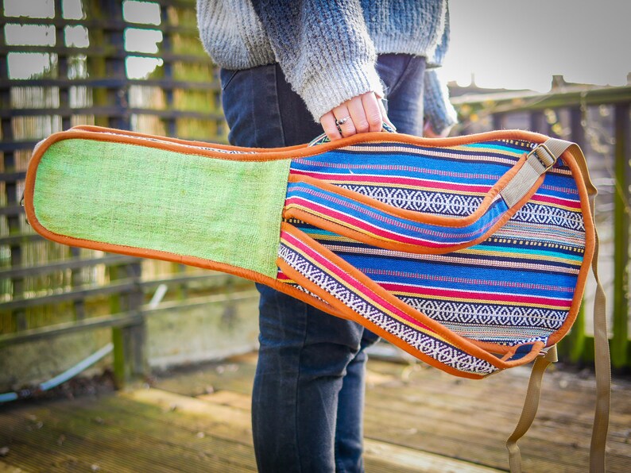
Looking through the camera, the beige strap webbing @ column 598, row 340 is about 102 centimetres away.
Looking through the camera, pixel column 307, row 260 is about 97 centimetres away.
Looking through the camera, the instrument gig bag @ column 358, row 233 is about 96 centimetres away.
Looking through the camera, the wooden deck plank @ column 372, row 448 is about 152 centimetres away.
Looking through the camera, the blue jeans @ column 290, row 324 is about 105 centimetres away.
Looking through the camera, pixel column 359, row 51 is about 95 centimetres away.
